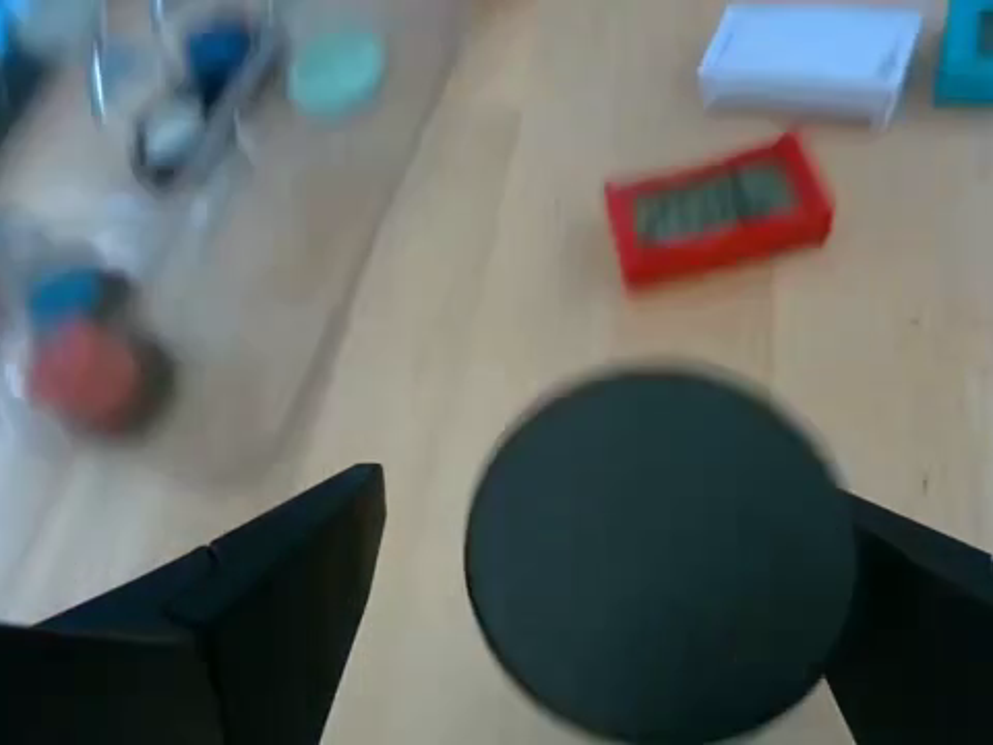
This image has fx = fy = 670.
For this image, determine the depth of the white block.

Maybe 21.6 cm.

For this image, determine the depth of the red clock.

Maybe 20.3 cm.

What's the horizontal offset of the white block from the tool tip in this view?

I'd say 8.4 cm to the right.

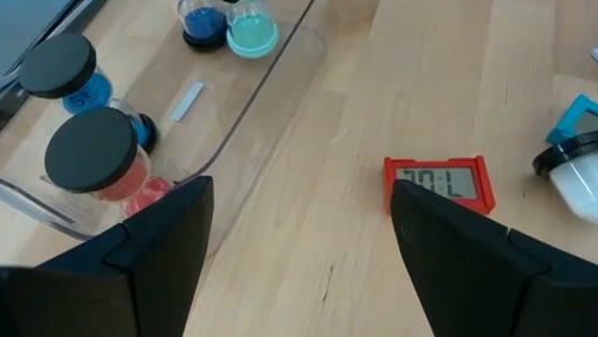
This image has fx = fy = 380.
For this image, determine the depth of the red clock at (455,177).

Maybe 24.4 cm.

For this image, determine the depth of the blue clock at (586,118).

Maybe 24.9 cm.

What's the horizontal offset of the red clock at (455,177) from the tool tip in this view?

I'd say 11.1 cm to the right.

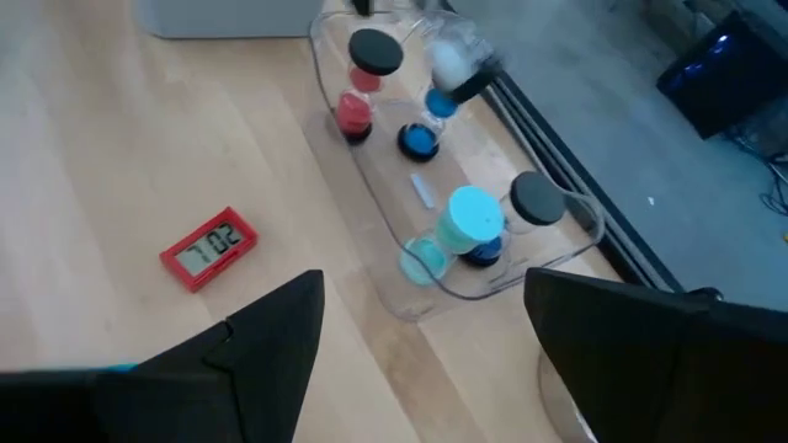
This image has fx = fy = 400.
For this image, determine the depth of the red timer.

Maybe 29.7 cm.

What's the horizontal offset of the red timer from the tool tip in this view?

I'd say 15.4 cm to the left.

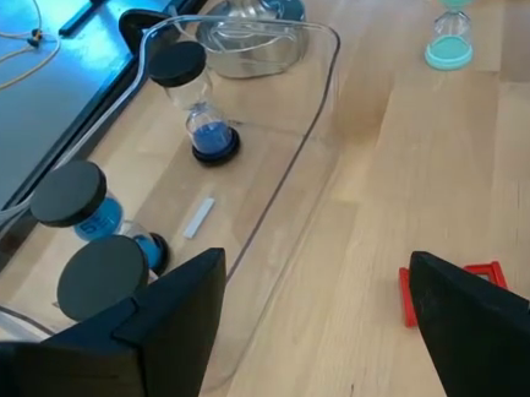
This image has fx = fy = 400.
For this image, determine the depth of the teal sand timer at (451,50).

Maybe 37.8 cm.

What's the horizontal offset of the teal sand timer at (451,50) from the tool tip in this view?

I'd say 15.4 cm to the right.

